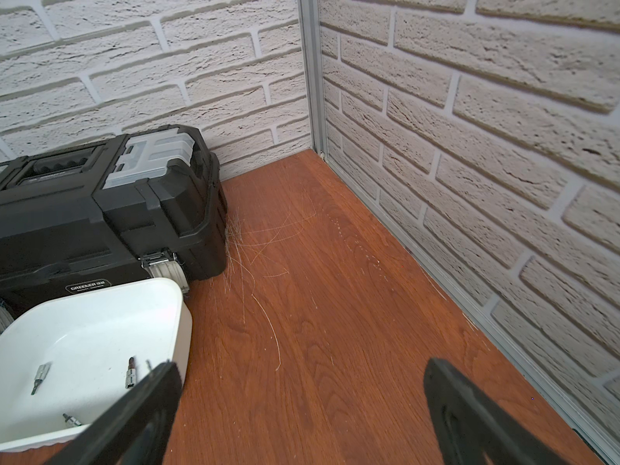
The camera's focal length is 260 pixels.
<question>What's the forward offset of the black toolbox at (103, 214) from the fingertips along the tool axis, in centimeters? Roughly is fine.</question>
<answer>23 centimeters.</answer>
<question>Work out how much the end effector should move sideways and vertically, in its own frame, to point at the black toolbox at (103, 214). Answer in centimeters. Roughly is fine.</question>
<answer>Left: 25 centimeters, down: 4 centimeters.</answer>
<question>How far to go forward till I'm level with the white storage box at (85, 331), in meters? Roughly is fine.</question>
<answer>0.22 meters.</answer>
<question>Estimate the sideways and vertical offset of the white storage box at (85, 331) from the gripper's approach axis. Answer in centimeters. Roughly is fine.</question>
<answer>Left: 33 centimeters, down: 21 centimeters.</answer>
